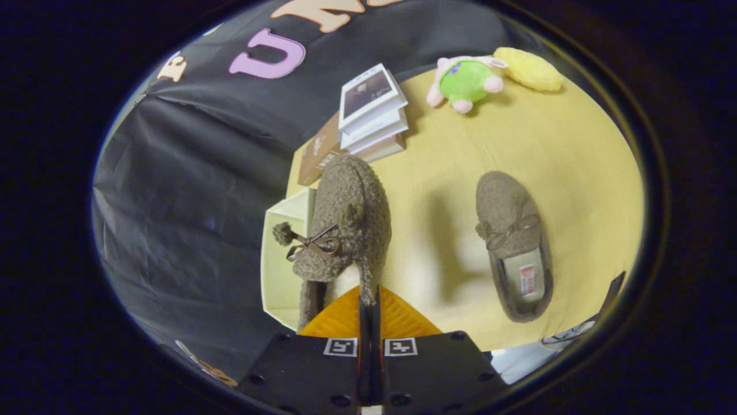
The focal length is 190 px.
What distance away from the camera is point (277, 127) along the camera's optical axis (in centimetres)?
78.1

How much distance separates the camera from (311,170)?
55.2cm

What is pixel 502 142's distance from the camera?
0.865 ft

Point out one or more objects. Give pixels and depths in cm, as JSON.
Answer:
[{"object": "pale storage box", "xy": [282, 276], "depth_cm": 38.1}]

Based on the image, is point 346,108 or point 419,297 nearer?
point 419,297

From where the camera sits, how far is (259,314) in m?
0.636

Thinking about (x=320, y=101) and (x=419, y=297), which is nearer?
(x=419, y=297)

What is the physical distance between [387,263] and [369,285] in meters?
0.250

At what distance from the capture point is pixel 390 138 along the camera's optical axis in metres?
0.384

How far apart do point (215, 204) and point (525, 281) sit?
1023 mm

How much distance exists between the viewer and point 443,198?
32.1 cm

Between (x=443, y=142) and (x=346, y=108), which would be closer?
(x=443, y=142)

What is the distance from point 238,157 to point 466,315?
108.6 centimetres

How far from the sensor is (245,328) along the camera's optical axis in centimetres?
54.3

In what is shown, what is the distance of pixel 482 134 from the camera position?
0.961 ft

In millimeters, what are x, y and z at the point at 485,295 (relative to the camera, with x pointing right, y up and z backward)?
(169, -140, -226)

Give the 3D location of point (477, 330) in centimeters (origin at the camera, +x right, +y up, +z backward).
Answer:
(16.3, -20.9, -20.9)

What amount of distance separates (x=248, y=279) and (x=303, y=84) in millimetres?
1016
